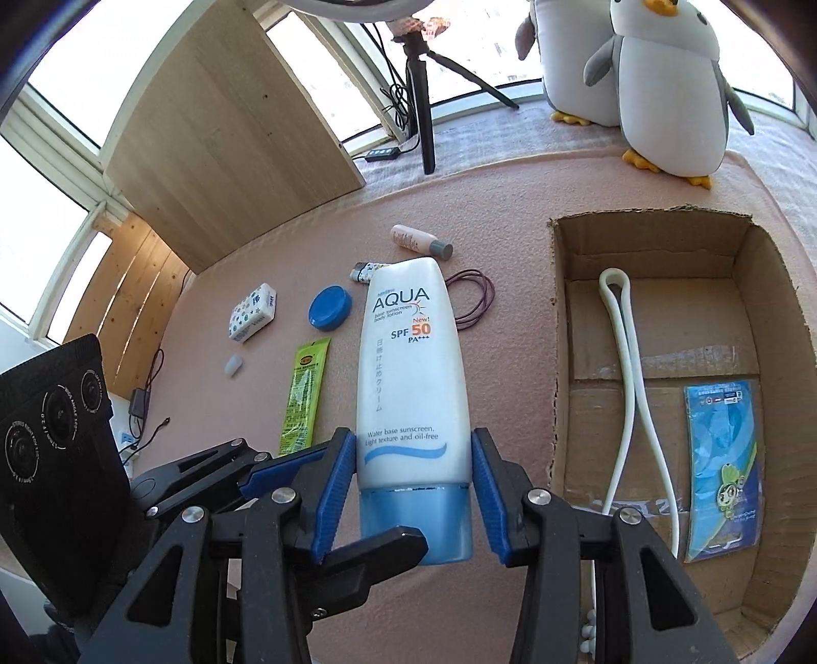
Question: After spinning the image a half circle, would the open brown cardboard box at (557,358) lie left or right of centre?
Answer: left

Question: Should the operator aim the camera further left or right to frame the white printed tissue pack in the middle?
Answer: left

